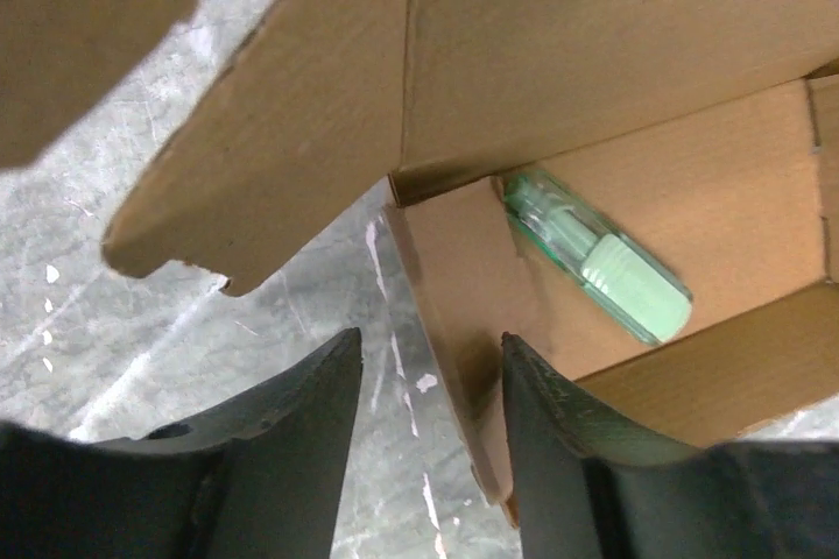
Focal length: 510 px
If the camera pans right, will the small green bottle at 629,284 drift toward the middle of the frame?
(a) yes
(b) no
a

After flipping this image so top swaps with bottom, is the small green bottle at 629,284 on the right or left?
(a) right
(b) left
a

